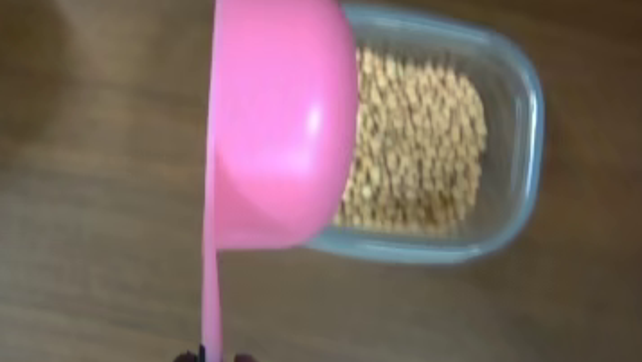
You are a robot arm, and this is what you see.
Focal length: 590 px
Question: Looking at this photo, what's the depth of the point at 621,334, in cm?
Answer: 40.0 cm

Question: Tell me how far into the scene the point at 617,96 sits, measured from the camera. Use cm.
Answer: 40.6 cm

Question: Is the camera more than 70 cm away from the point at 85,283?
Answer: No

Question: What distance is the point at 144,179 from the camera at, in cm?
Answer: 33.5 cm

